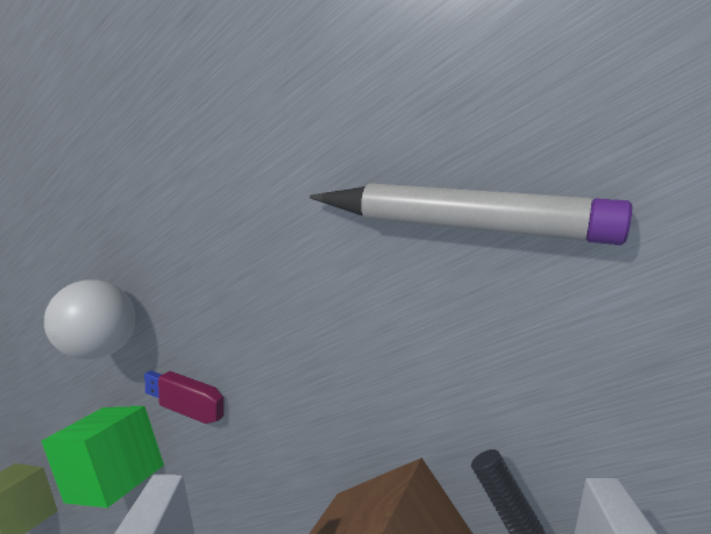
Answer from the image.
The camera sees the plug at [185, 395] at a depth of 238 mm.
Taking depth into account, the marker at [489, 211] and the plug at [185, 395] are 175 mm apart.
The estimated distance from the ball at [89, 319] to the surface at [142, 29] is 133 mm.
